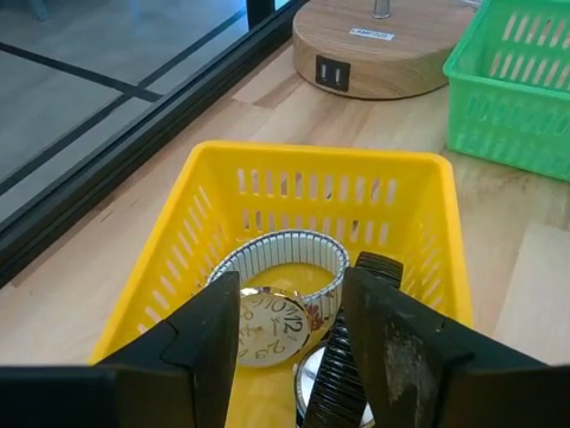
**Question:** Could you estimate how far the yellow bin near (x=317, y=167) is from the camera?
**Answer:** Somewhere near 17.4cm.

**Question:** depth from camera for the spot at pixel (x=118, y=142)
**Answer:** 25.4cm or so.

**Question:** distance the silver-banded watch near (x=276, y=320) and the spot at pixel (x=472, y=357)
**Answer:** About 9.7cm, straight-line.

**Question:** Estimate the camera's range to the silver-banded watch near (x=276, y=320).
**Answer:** Maybe 15.1cm.

**Question:** Is the spot at pixel (x=550, y=222) more distant from the camera than 8.4cm?
**Answer:** yes

**Question:** what depth is the spot at pixel (x=472, y=357) at
**Answer:** Depth: 6.1cm.

